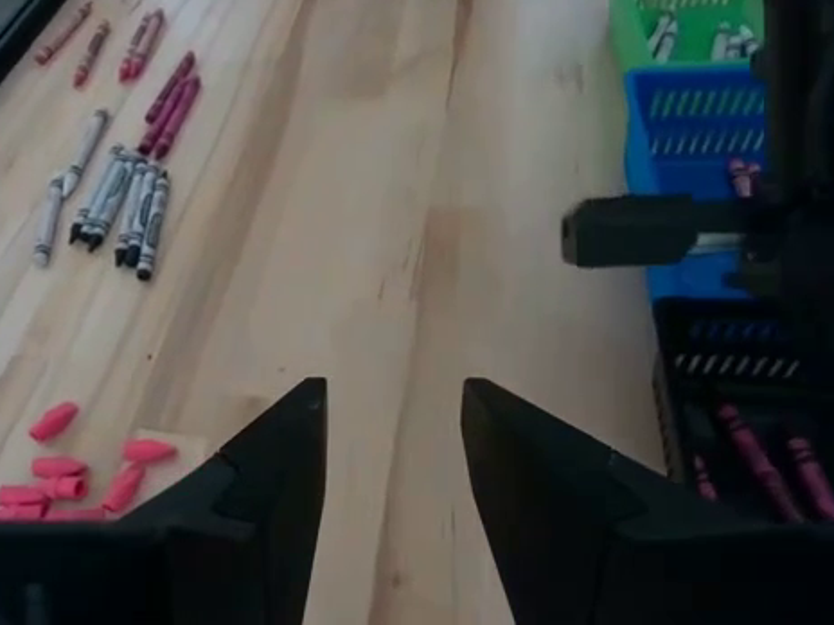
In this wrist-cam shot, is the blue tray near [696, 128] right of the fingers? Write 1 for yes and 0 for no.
1
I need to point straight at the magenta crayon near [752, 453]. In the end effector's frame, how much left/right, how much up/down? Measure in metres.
0.165 m to the right / 0.091 m down.
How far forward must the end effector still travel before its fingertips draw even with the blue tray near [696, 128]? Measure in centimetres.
25.5 cm.
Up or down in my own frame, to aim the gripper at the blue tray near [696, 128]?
Up.
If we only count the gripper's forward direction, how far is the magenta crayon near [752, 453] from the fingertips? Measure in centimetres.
11.9 cm.
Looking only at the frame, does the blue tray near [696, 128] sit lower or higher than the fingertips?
Higher.
